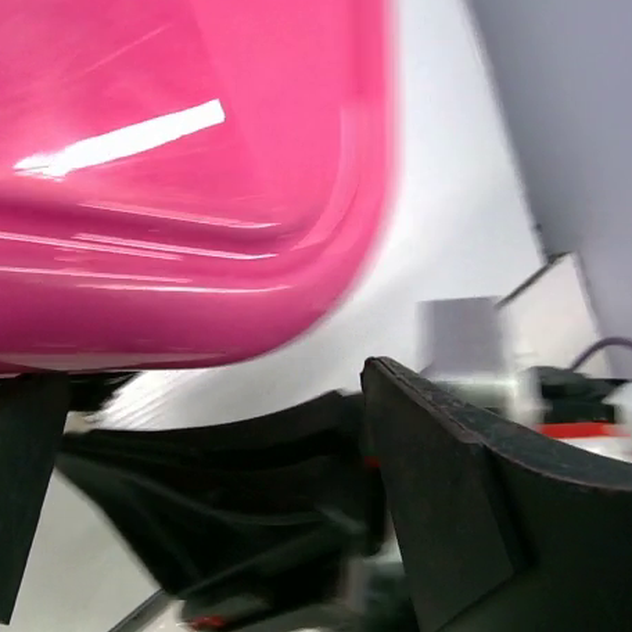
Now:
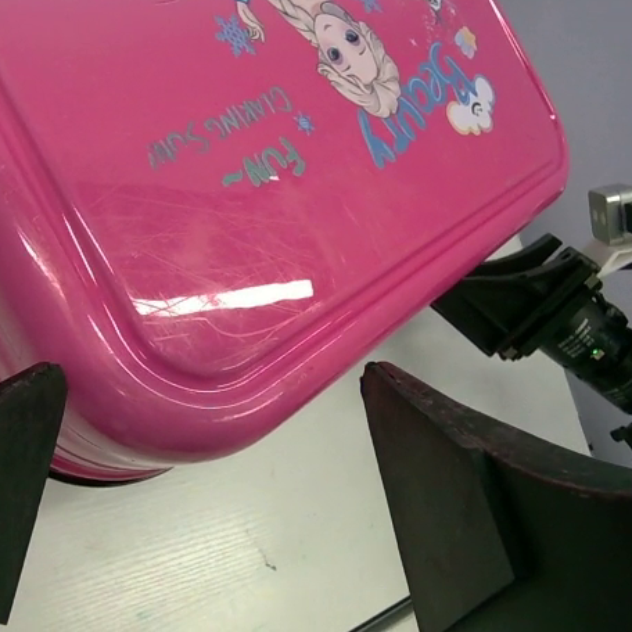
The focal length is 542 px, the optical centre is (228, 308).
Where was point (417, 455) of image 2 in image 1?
on the gripper
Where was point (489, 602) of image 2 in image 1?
on the gripper
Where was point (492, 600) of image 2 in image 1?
on the gripper
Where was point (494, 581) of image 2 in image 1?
on the gripper
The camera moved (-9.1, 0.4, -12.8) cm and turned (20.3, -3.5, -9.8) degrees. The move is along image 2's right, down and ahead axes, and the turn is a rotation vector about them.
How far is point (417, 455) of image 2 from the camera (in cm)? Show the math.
Same point in image 1: it moves with the camera, so can't triangulate
Estimated depth ≈ 10.7 cm
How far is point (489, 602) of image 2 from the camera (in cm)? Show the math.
Same point in image 1: it moves with the camera, so can't triangulate
Estimated depth ≈ 7.7 cm
